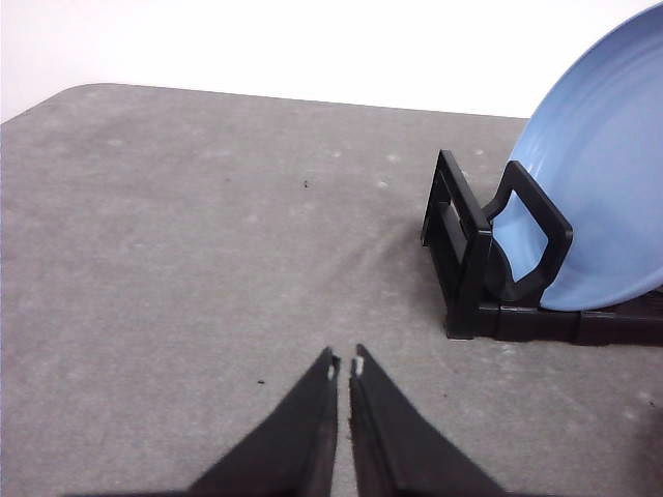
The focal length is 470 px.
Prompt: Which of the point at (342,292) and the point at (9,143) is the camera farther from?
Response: point at (9,143)

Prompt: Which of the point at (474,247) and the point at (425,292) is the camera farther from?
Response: point at (425,292)

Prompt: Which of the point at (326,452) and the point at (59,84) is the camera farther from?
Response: point at (59,84)

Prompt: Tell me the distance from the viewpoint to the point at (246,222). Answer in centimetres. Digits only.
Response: 40.2

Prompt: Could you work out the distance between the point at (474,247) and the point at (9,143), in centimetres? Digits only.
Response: 49.0

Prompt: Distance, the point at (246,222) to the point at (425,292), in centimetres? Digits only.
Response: 16.4

